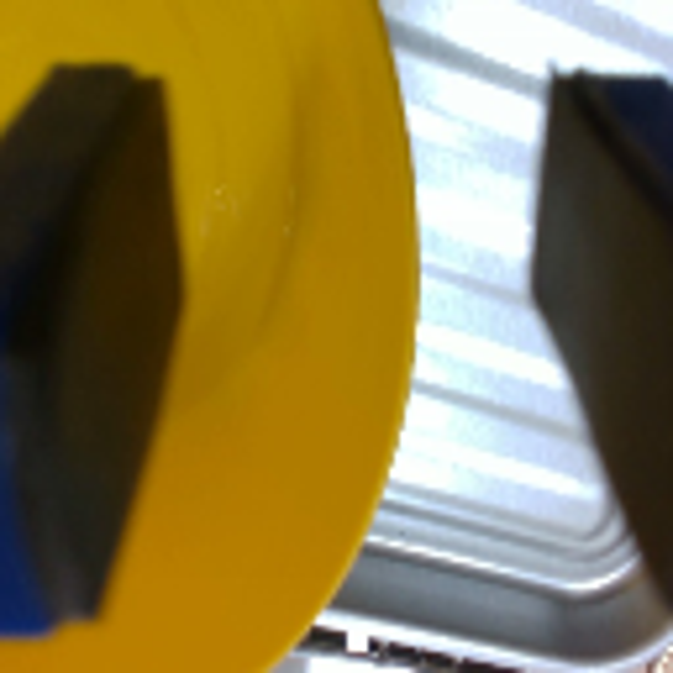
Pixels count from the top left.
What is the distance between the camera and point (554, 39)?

8.6 in

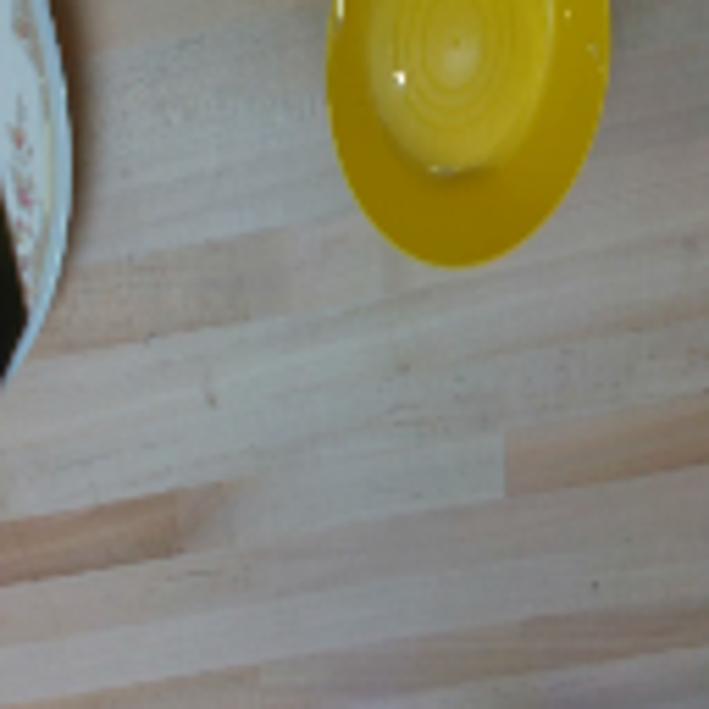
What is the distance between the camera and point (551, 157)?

12.4 in

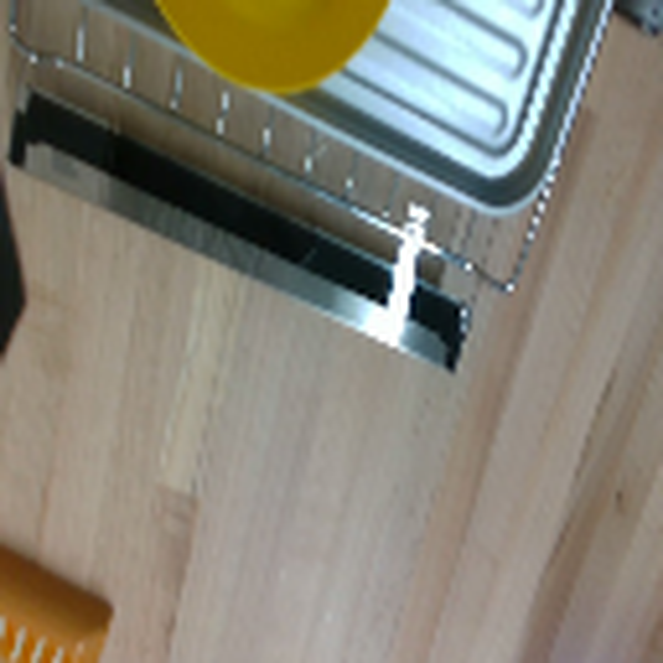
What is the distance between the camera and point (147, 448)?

18.1 in

